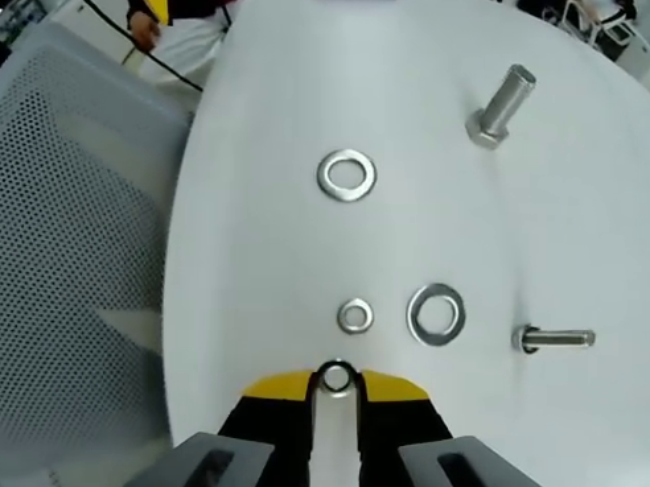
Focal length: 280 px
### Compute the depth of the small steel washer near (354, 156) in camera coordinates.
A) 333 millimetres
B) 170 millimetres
B) 170 millimetres

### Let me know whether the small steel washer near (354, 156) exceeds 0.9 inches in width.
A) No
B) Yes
B) Yes

